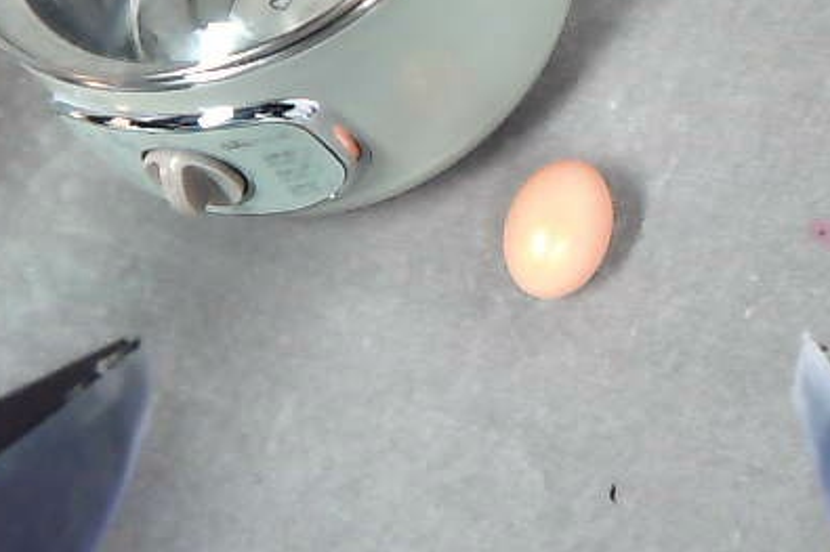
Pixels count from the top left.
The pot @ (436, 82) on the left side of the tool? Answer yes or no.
yes

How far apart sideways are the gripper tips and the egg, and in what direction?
About 2.6 cm to the right.

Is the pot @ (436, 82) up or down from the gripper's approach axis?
It's down.

